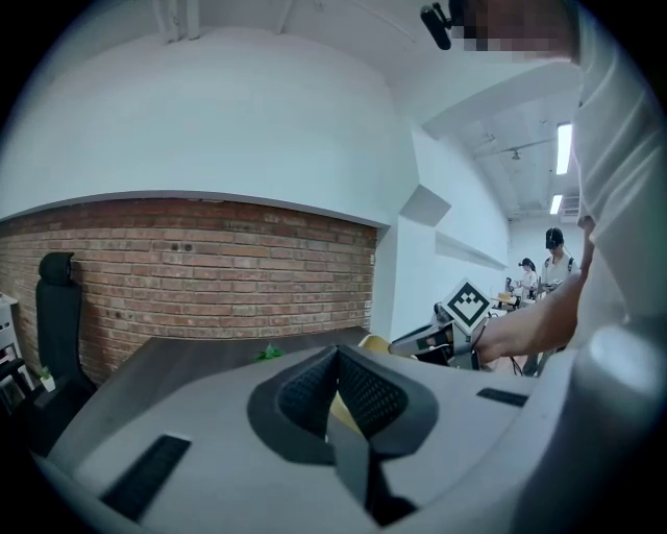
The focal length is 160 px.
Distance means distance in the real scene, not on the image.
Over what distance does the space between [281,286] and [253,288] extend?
0.466 feet

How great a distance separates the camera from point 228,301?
2.208 feet

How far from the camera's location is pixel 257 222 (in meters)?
0.723

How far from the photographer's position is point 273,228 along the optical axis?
759 millimetres

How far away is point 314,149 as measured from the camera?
26.97 inches

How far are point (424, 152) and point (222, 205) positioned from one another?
46.09 inches

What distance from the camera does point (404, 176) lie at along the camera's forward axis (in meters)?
0.789

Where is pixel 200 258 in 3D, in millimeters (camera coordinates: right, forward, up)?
(-623, 609, 49)

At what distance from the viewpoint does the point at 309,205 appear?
0.697 m

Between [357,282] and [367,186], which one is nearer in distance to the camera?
[367,186]

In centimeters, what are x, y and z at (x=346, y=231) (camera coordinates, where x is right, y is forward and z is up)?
(8.2, 94.2, 23.0)

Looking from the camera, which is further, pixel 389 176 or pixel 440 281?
pixel 440 281

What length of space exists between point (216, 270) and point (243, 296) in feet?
0.596

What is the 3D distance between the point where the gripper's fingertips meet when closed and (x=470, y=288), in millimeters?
226

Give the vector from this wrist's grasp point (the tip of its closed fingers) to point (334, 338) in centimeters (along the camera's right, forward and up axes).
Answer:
(-0.3, 71.1, -33.3)

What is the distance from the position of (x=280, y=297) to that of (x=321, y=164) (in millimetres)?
718

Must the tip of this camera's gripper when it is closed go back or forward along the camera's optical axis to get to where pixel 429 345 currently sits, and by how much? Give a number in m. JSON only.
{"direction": "forward", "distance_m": 0.110}

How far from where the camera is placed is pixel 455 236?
1261mm

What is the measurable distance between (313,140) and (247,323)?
1.004 meters

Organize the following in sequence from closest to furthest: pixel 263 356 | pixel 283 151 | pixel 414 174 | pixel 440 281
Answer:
pixel 263 356
pixel 283 151
pixel 414 174
pixel 440 281

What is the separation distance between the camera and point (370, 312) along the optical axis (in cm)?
105.0

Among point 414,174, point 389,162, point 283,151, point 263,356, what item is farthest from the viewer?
point 389,162

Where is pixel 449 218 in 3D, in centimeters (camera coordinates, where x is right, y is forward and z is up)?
(106.8, 120.9, 45.8)

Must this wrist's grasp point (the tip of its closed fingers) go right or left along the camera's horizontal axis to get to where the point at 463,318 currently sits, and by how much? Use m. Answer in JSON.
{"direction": "right", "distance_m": 0.189}

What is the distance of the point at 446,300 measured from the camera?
0.698 ft

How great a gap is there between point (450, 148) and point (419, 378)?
239.5 cm

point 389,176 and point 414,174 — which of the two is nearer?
point 414,174
